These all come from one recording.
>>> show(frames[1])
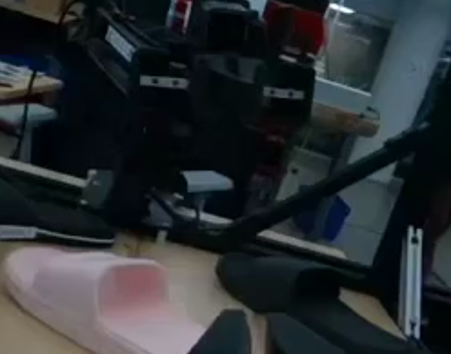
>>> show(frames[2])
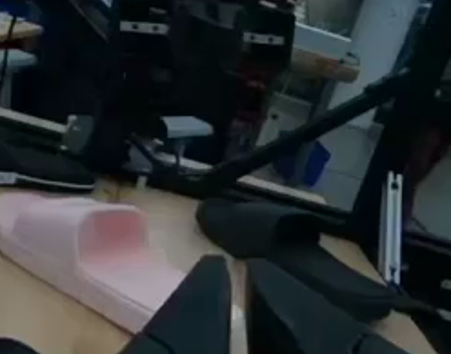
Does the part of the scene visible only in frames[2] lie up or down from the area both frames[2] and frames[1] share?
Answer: down
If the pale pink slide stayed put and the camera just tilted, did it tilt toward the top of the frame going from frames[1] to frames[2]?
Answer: no
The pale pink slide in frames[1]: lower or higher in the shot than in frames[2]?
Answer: lower
